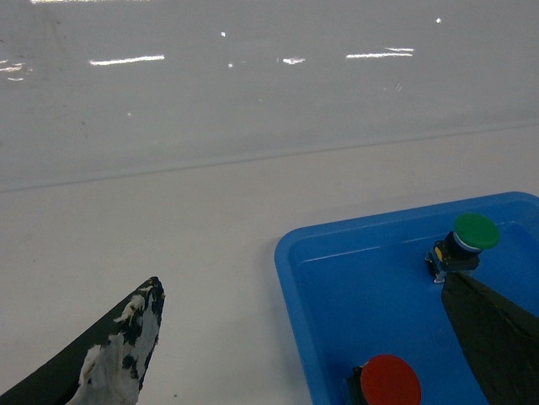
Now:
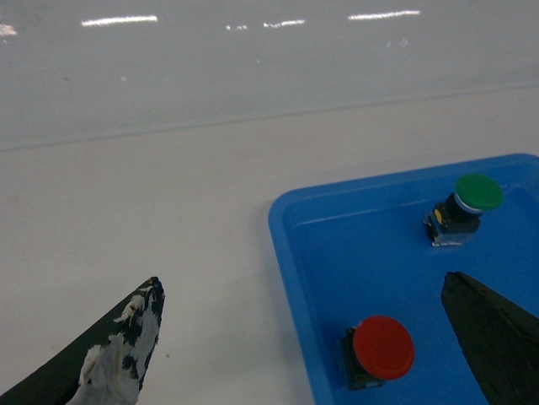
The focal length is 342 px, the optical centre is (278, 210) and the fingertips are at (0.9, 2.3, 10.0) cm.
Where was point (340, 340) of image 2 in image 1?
[347, 379]
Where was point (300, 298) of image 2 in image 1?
[307, 335]
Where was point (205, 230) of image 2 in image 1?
[213, 267]
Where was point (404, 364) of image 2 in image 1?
[412, 402]
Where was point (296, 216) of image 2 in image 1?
[302, 253]
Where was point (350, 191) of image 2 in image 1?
[354, 229]
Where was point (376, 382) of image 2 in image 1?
out of view
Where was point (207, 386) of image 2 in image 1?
out of view
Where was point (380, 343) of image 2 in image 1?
[387, 382]
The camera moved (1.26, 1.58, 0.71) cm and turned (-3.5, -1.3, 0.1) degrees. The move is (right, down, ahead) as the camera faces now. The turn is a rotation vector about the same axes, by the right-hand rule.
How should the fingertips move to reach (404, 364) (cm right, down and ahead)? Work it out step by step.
Match in image 1: (412, 402)
Lens distortion: small, but the point shifts too little to triangulate reliably
Estimated depth ≈ 20.7 cm
Right of the camera = (x - centre x) · depth / focal length = (404 - 278) · 20.7 / 342 = 7.6 cm
Down from the camera = (y - centre y) · depth / focal length = (364 - 210) · 20.7 / 342 = 9.3 cm
From the fingertips = (right, down, depth) - fingertips = (7.6, 9.3, 20.7) - (0.9, 2.3, 10.0) = (6.7, 7.0, 10.7) cm
If I closed now, would that point be between the fingertips? no
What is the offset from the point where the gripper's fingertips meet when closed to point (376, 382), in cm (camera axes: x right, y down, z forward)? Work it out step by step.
Match in image 1: out of view, so can't triangulate
Estimated depth ≈ 23.4 cm
Right of the camera ≈ 6.8 cm
Down from the camera ≈ 11.9 cm
From the fingertips = (right, down, depth) - fingertips = (6.8, 11.9, 23.4) - (0.9, 2.3, 10.0) = (5.9, 9.6, 13.4) cm
If I closed now, would that point be between the fingertips? no
